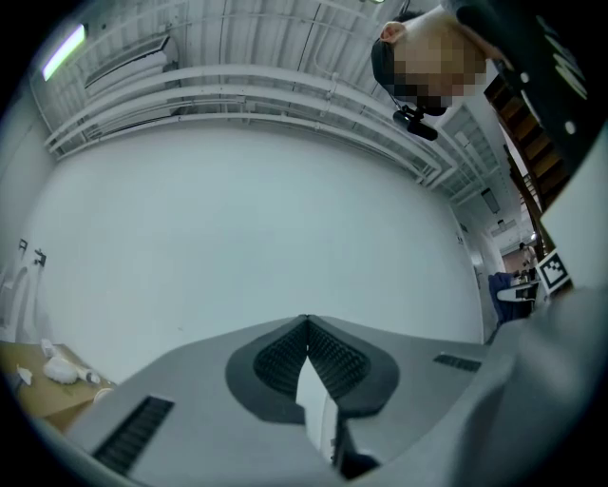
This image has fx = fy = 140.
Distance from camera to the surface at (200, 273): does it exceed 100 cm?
nope
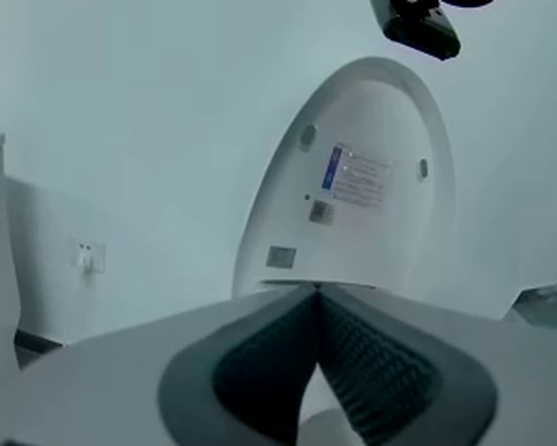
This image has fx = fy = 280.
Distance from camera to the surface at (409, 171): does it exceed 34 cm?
yep
